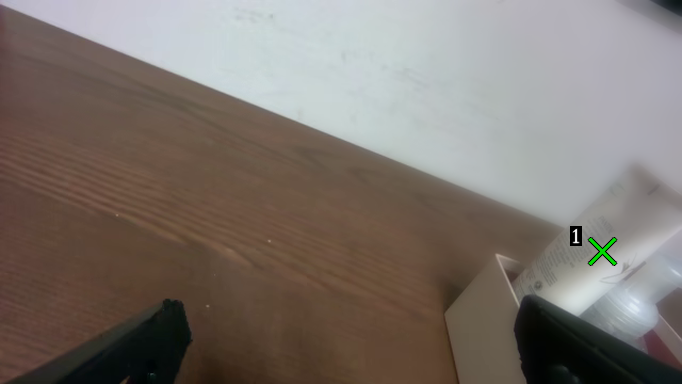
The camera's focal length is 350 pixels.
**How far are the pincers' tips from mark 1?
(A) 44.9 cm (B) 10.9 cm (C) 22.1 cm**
(C)

